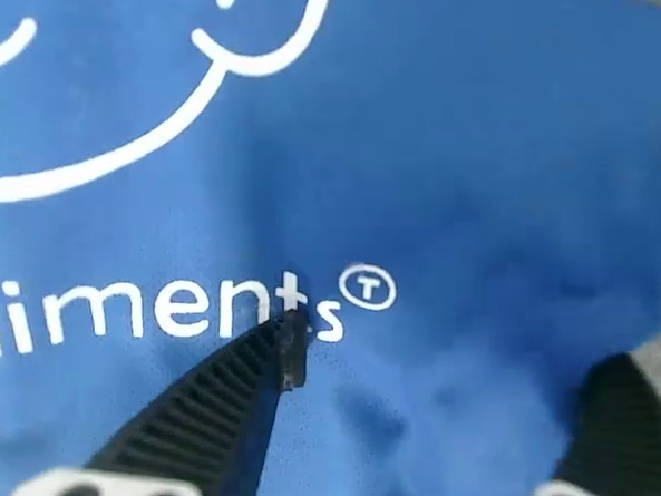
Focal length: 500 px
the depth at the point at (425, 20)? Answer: 10.5 cm.
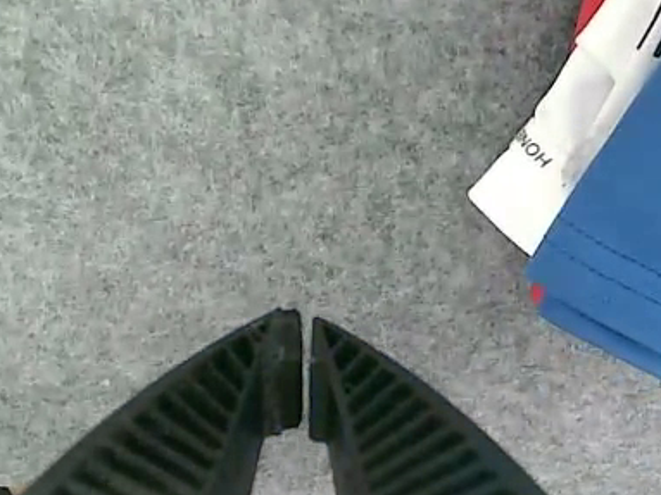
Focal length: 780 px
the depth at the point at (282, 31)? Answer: 22.6 cm.
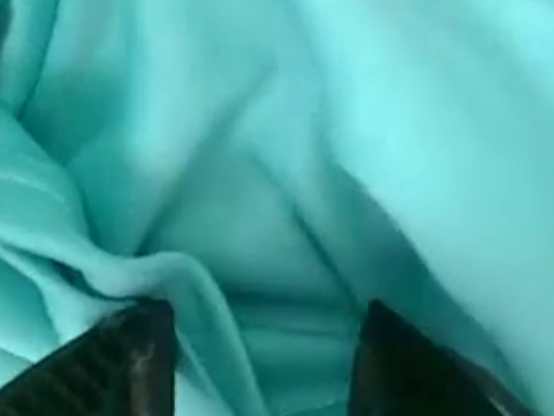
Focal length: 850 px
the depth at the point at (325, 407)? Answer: 13.3 cm.
